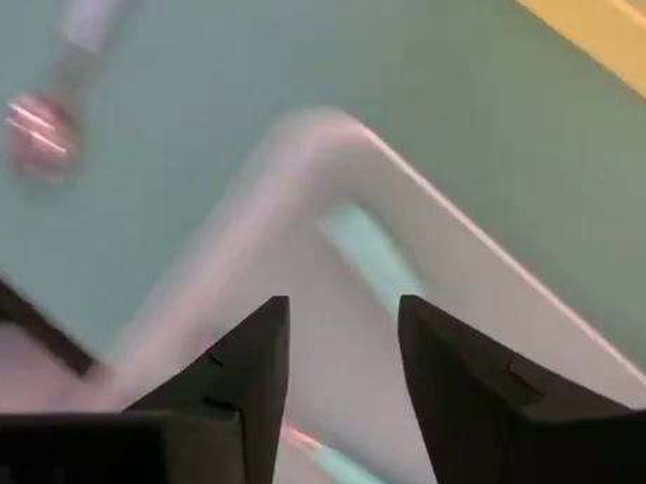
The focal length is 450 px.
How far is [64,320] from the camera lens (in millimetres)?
247

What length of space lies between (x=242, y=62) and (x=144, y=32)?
0.153 ft

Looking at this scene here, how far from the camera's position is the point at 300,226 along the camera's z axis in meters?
0.20

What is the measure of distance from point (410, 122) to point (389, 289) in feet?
0.23

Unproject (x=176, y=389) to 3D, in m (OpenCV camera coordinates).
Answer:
(-0.020, 0.021, 0.062)

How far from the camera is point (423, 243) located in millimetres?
190

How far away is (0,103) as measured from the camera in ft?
0.72

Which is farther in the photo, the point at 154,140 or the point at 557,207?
the point at 154,140

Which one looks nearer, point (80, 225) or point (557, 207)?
point (557, 207)

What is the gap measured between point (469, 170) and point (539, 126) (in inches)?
1.15

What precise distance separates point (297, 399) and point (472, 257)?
0.11m

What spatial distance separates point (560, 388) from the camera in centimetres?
6.5

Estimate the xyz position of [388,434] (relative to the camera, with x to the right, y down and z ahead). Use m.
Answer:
(0.031, 0.093, 0.219)

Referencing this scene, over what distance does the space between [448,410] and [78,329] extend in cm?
23.0

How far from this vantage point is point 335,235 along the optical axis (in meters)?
0.20

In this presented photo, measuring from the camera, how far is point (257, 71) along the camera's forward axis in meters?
0.19

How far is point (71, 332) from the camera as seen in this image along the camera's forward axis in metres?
0.25

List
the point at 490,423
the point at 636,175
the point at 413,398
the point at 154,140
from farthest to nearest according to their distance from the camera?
the point at 154,140 → the point at 636,175 → the point at 413,398 → the point at 490,423

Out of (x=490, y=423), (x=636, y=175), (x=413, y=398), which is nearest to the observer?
(x=490, y=423)

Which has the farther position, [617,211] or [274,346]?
[617,211]

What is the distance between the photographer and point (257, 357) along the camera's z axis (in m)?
0.07

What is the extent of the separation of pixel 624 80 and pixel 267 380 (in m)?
0.17

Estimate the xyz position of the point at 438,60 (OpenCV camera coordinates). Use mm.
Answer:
(44, -69, 174)
